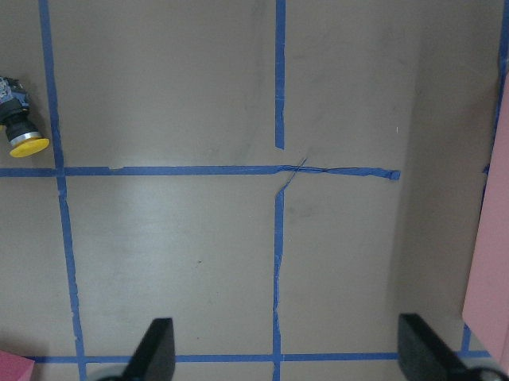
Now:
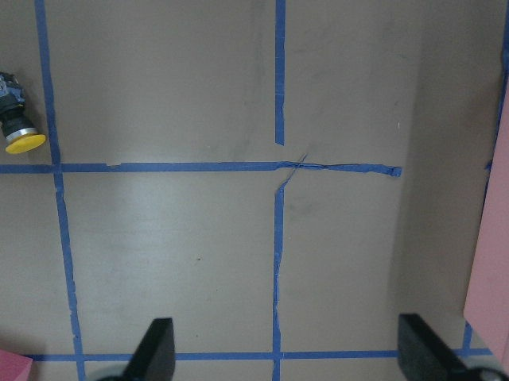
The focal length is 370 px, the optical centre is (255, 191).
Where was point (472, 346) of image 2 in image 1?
[470, 348]
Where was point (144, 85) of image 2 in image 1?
[146, 90]
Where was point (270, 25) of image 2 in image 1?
[271, 31]
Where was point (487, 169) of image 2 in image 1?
[485, 172]
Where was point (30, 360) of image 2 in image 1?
[32, 362]
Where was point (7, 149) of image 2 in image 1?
[11, 153]
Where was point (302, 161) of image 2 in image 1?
[302, 165]
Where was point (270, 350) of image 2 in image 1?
[270, 352]
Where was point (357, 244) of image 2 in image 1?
[356, 246]
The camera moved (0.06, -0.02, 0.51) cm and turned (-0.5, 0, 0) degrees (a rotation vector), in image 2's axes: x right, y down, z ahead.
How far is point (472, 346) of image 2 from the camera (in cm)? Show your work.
Match in image 1: (470, 348)
Lens distortion: small
Corrected for the turn = (470, 348) rotated by (0.5, 0, 0) degrees = (469, 344)
Parallax in x = 469 - 472 = -3 px, too small to triangulate
Depth by eye ≈ 46.0 cm
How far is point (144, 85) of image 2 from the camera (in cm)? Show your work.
Match in image 1: (146, 90)
Lens distortion: small
Corrected for the turn = (146, 90) rotated by (0.5, 0, 0) degrees = (146, 87)
Parallax in x = 146 - 144 = 2 px, too small to triangulate
Depth by eye ≈ 38.5 cm
